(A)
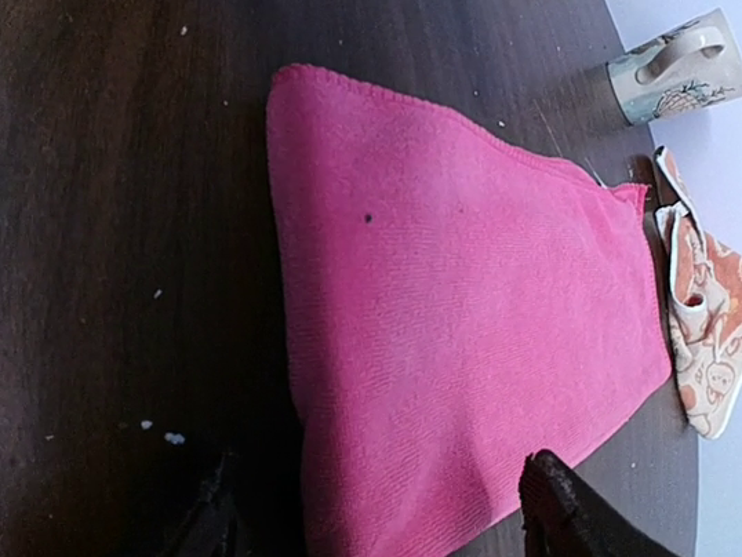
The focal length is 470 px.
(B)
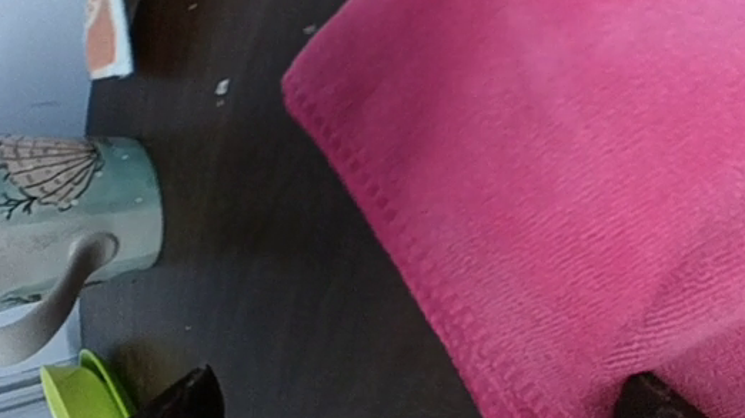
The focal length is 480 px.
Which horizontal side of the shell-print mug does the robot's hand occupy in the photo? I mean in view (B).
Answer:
right
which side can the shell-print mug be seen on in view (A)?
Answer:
right
